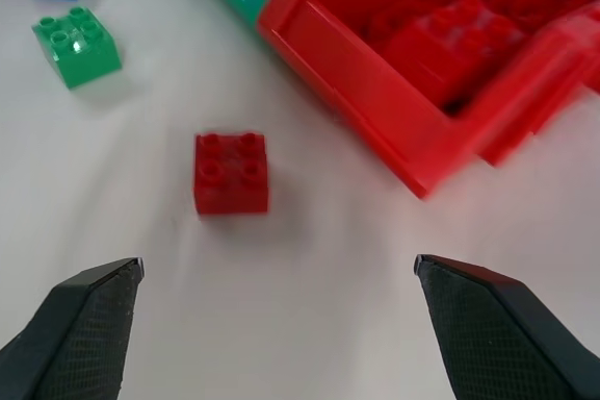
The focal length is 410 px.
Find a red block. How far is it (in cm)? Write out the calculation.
Location: (231, 179)
Endpoints: (231, 135), (231, 213)
Apparent span = 213 - 135 = 78 px
Real span ≈ 3.3 cm
Depth = focal length · real span / apparent span = 410 · 3.3 / 78 = 17.3 cm
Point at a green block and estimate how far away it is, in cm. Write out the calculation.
Location: (78, 47)
Endpoints: (49, 59), (107, 30)
Apparent span = √((107 - 49)² + (59 - 30)²) = 65 px
Real span ≈ 3.3 cm
Depth = focal length · real span / apparent span = 410 · 3.3 / 65 = 20.8 cm
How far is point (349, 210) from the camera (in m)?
0.188
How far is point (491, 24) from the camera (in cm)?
17.3
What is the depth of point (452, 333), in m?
0.086
